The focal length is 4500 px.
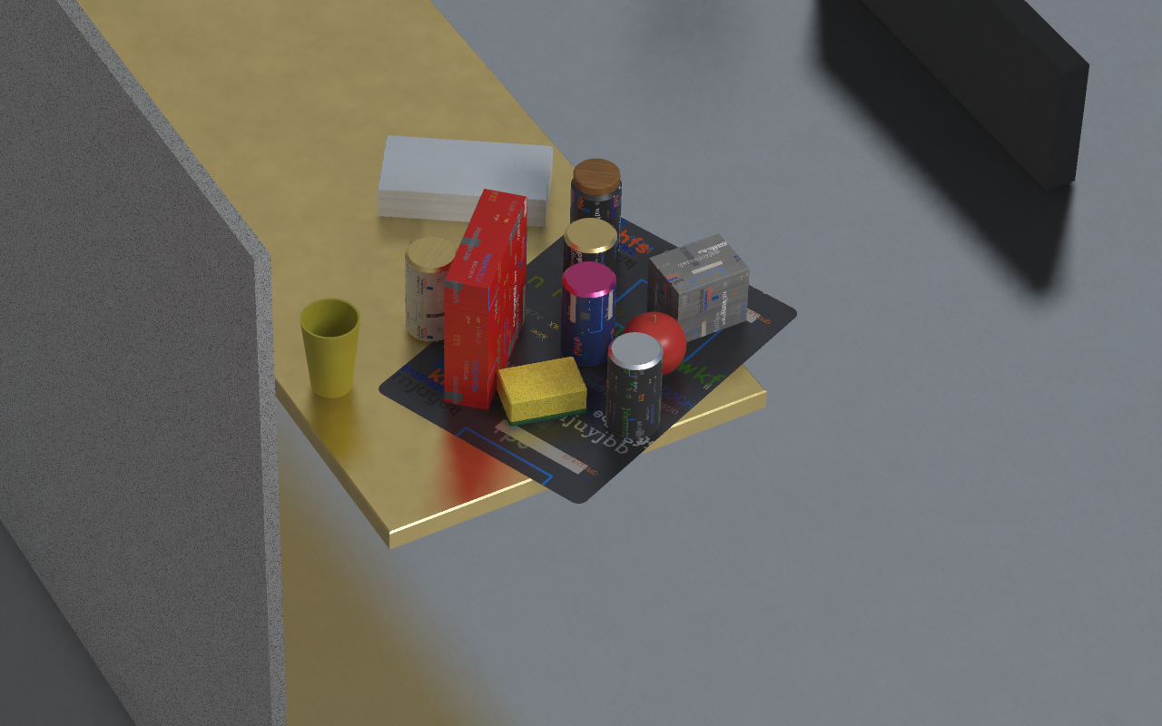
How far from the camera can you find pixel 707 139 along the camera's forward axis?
6.86 meters

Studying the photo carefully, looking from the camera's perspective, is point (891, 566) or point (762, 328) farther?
point (891, 566)

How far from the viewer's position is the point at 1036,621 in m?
6.13

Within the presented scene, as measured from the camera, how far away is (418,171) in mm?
5727

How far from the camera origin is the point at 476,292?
5.35 metres

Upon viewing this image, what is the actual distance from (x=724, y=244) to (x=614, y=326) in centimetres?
18.0

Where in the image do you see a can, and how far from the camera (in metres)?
(427,287), 5.494 metres

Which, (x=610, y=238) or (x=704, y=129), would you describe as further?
(x=704, y=129)

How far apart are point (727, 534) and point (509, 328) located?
0.83 metres

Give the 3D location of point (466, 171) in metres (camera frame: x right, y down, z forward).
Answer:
(-0.146, -0.245, 5.730)

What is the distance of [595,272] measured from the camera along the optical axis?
215.68 inches

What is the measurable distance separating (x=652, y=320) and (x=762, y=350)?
1044 millimetres

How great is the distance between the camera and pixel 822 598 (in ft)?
20.18

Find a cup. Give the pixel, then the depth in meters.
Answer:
[330, 345], 5.411 meters

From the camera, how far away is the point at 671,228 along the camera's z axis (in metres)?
6.71

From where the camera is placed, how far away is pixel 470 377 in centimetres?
544.2

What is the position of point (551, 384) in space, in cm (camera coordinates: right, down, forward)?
(-3.6, 2.6, 545.1)

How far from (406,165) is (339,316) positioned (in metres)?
0.34

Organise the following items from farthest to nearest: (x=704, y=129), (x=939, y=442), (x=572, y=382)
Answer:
(x=704, y=129) > (x=939, y=442) > (x=572, y=382)
